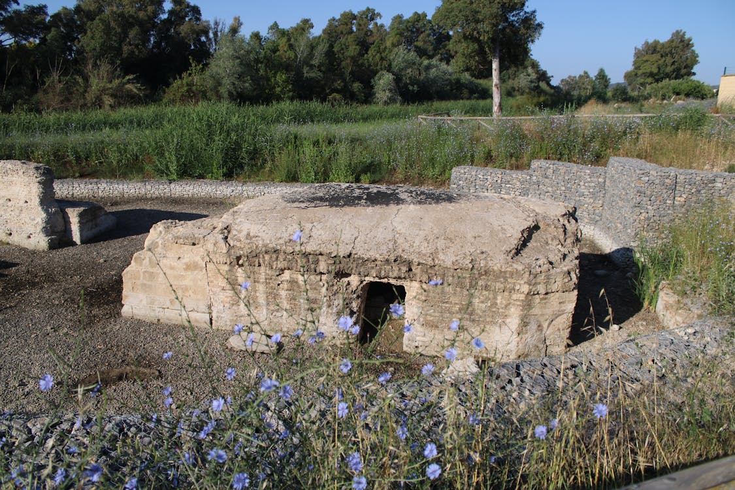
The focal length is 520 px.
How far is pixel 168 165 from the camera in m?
12.1

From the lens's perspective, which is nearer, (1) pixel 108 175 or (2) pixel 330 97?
(1) pixel 108 175

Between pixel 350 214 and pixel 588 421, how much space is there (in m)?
3.23

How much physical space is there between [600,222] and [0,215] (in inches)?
389

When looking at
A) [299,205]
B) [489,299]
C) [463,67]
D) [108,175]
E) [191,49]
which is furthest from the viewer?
[191,49]

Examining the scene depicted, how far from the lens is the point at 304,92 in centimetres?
2678

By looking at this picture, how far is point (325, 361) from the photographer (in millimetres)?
2221

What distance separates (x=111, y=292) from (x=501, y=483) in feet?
19.0

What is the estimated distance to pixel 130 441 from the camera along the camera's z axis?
9.87 feet

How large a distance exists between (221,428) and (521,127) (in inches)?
424

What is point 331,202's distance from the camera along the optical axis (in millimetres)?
6008

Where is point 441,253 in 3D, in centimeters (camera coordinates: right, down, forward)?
(70, 8, 487)

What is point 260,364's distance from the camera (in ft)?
15.5

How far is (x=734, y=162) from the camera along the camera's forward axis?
858 centimetres

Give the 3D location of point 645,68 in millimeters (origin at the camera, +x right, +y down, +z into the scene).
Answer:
(23305, -14743, 43250)

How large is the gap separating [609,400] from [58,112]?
19208 mm

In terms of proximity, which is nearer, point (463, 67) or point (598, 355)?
point (598, 355)

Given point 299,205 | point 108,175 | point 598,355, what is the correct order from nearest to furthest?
point 598,355
point 299,205
point 108,175

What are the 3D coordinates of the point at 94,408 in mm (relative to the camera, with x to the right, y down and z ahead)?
(-2183, 1308, 4129)

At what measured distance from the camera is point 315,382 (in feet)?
8.09

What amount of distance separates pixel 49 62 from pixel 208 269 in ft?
70.5

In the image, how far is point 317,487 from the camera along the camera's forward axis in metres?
2.16

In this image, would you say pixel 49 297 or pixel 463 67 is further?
pixel 463 67
